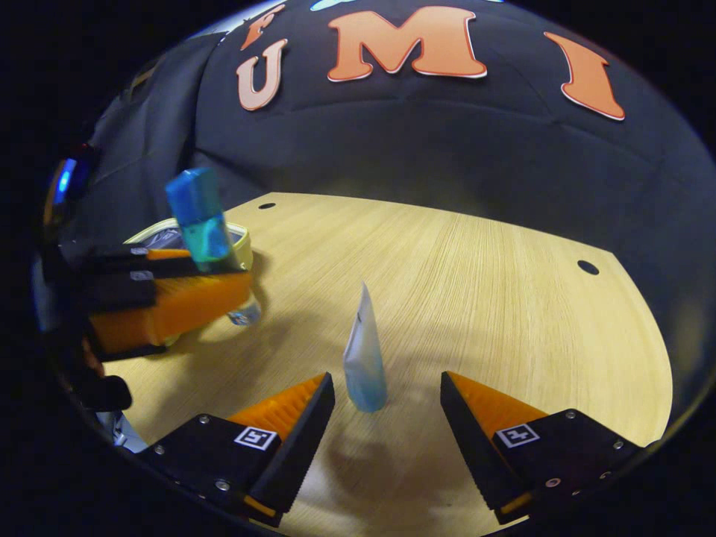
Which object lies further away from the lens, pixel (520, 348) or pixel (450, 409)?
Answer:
pixel (520, 348)
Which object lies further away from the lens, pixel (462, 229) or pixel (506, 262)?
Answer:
pixel (462, 229)
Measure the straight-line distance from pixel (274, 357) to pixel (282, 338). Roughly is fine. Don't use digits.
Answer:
thirty millimetres
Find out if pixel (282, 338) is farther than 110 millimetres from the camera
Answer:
yes
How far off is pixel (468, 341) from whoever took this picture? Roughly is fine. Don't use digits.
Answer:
two hundred thirty-six millimetres
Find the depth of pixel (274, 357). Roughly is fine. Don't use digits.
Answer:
two hundred forty millimetres
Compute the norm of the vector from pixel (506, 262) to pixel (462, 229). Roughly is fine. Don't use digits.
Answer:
one hundred thirty-nine millimetres
